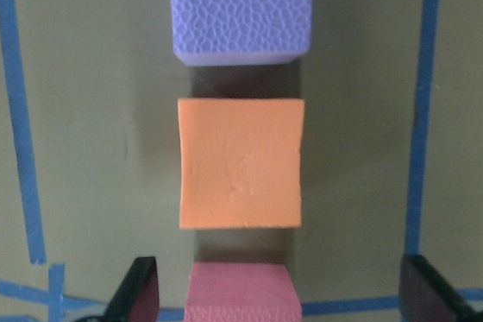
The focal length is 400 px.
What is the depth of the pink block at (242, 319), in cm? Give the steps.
Physical size ≈ 5.9 cm
Edge pixels: (185, 318), (300, 321)
Size in pixels = √((300 − 185)² + (321 − 318)²) = 115 px
Distance = focal length × physical size ÷ size in pixels = 400 × 5.9 ÷ 115 = 20.5 cm
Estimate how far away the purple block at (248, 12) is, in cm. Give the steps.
Physical size ≈ 5.8 cm
Edge pixels: (172, 12), (310, 12)
Size in pixels = 310 − 172 = 138 px
Distance = focal length × physical size ÷ size in pixels = 400 × 5.8 ÷ 138 = 16.8 cm
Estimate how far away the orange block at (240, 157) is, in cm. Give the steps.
Physical size ≈ 6.1 cm
Edge pixels: (240, 99), (240, 227)
Size in pixels = 227 − 99 = 128 px
Distance = focal length × physical size ÷ size in pixels = 400 × 6.1 ÷ 128 = 19.1 cm
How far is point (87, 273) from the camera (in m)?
0.25
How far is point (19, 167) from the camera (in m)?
0.24
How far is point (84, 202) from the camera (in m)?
0.24
